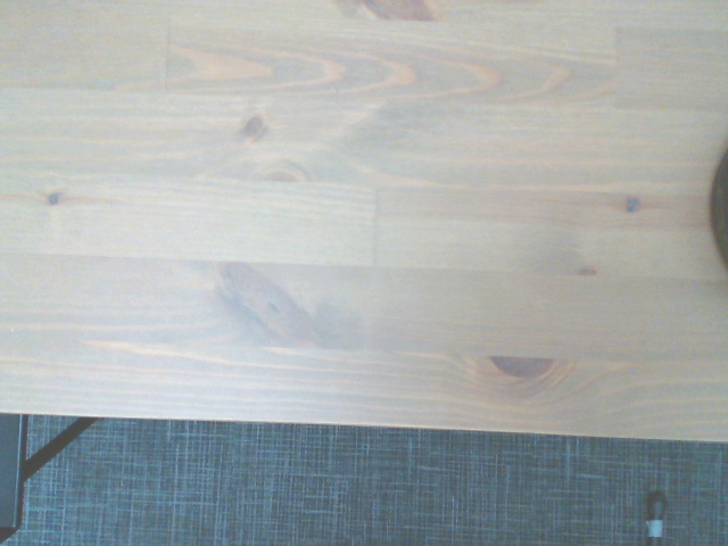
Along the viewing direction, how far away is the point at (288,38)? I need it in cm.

38.6

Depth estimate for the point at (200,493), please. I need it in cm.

112.0

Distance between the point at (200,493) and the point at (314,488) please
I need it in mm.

183

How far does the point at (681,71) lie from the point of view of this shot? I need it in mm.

381

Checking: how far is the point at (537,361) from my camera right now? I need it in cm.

37.4

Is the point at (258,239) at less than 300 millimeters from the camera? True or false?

False

